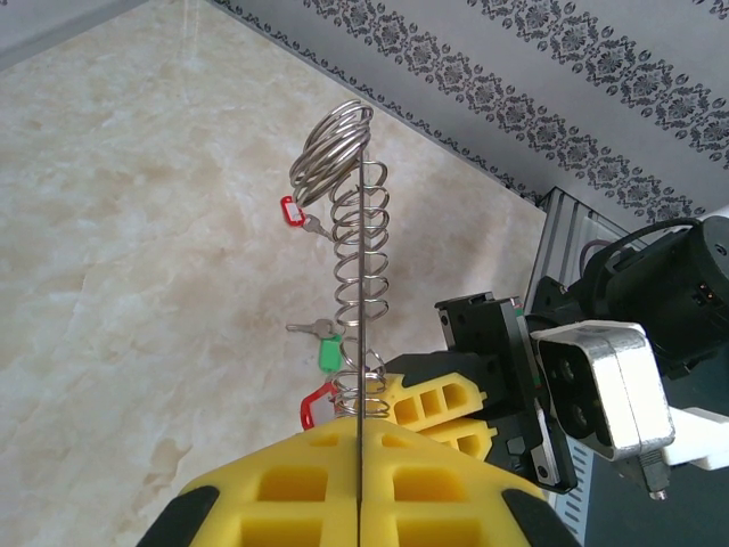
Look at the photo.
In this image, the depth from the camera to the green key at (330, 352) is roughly 18.8 inches.
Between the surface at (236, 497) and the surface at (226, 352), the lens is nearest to the surface at (236, 497).
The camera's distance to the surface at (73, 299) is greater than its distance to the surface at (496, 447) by 8.6 inches.
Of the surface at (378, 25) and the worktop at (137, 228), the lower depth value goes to the worktop at (137, 228).
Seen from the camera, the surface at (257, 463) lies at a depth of 2.8 inches.
